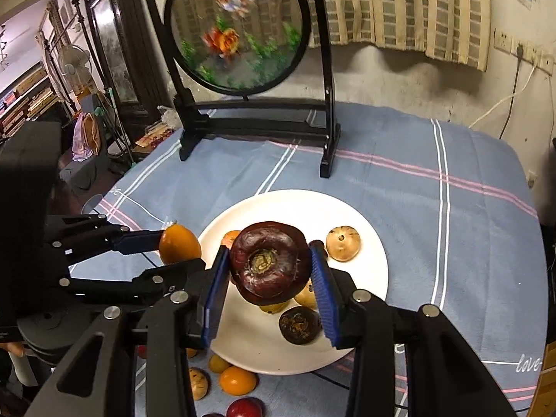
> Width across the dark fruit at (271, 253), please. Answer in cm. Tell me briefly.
3.7 centimeters
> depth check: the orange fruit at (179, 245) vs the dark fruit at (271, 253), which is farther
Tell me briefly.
I'd go with the orange fruit.
